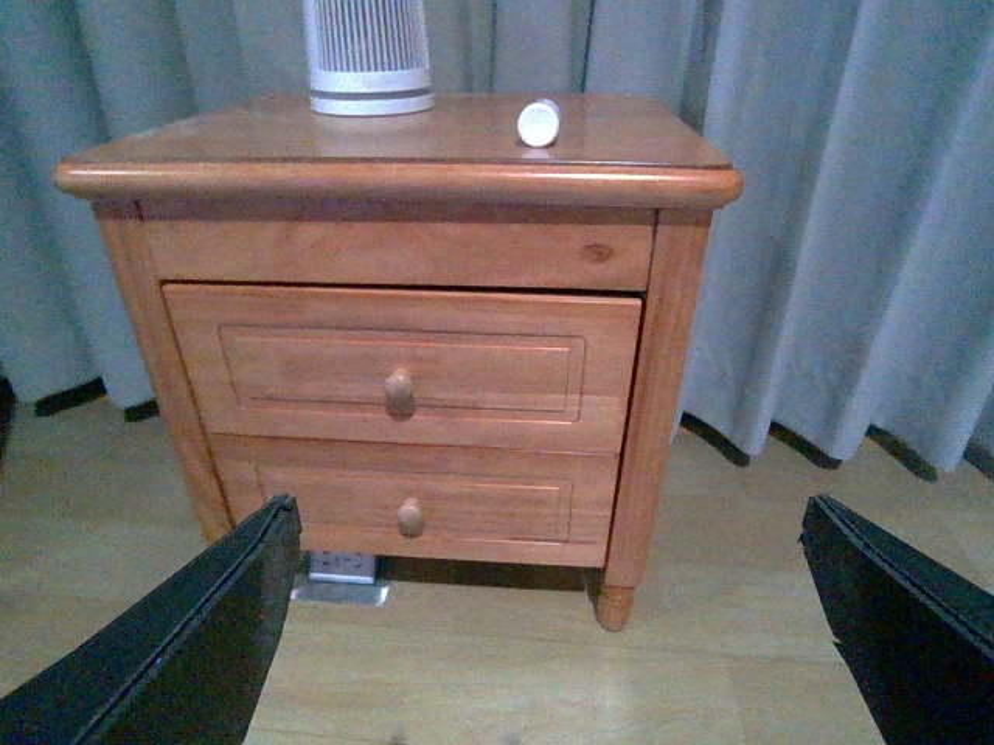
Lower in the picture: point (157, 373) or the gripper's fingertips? the gripper's fingertips
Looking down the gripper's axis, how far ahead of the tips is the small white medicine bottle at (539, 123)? 42.0 cm
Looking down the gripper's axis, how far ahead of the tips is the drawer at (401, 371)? 37.5 cm
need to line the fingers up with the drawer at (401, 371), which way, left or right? left
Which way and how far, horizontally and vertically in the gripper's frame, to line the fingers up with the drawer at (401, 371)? 8.9 cm left and 18.3 cm down
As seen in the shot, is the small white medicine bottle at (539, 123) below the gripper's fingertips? no
